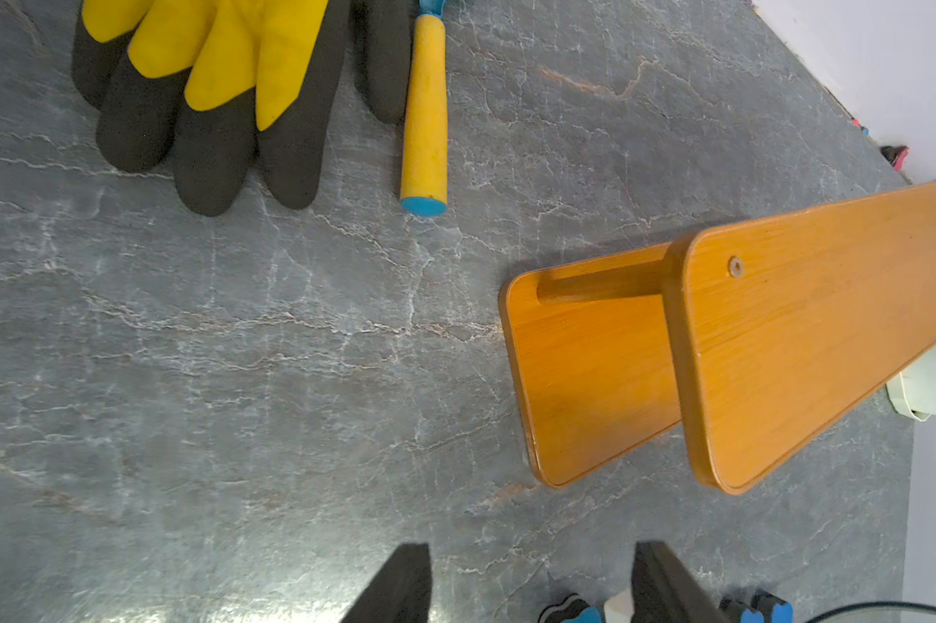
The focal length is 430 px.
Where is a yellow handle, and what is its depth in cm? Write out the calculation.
Location: (425, 145)
Endpoints: (423, 214), (425, 14)
Size in the image = sqrt((425 - 423)^2 + (214 - 14)^2) = 200 px
True size ≈ 10.4 cm
Distance from the camera = focal length * true size / size in the image = 430 * 10.4 / 200 = 22.4 cm
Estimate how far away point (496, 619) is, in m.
0.265
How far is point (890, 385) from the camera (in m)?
0.558
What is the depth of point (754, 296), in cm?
16.9
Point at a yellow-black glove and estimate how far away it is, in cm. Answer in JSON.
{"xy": [211, 29], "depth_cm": 17.9}
